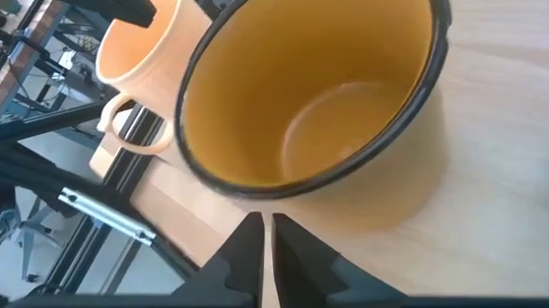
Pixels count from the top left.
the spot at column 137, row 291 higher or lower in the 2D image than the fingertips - lower
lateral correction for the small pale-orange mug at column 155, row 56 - left: 6.4 centimetres
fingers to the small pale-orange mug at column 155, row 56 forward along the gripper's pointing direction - 11.7 centimetres
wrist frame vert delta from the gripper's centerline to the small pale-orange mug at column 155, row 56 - up: 5.2 centimetres
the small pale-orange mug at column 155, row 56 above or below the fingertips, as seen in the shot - above
